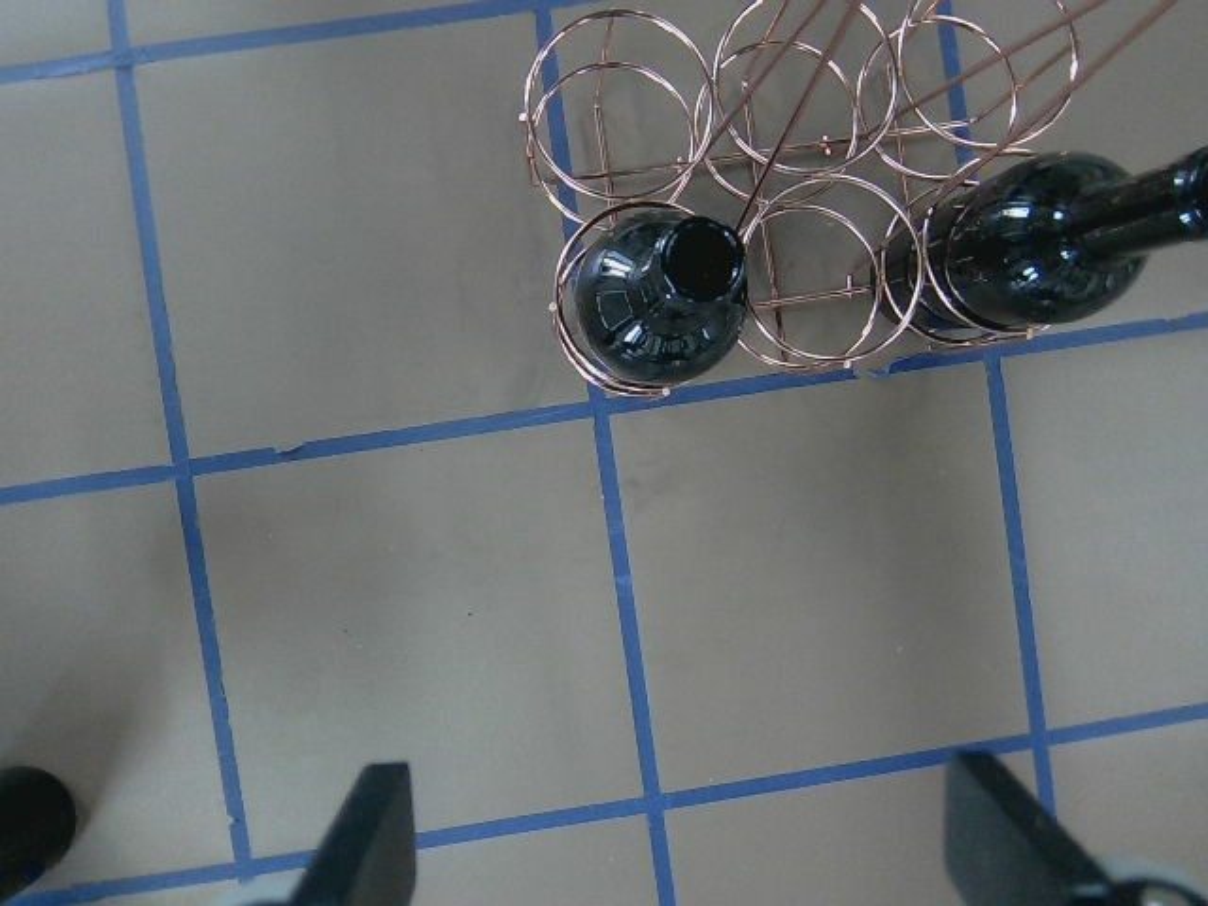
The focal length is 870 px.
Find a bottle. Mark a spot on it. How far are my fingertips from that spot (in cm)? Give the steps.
Where the fingertips would meet: pixel (674, 775), depth ~ 16.0 cm
Bottle: pixel (661, 282), depth ~ 26.5 cm
Forward = object depth - fingertip depth = 26.5 - 16.0 = 10.5 cm
Right of the fingertips ~ 0.3 cm
Down from the fingertips ~ -11.0 cm
Distance = sqrt(forward**2 + right**2 + down**2) = sqrt(10.5**2 + 0.3**2 + (-11.0)**2) = 15.2 cm
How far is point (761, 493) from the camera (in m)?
0.524
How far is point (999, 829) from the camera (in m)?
0.125
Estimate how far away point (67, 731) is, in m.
0.509
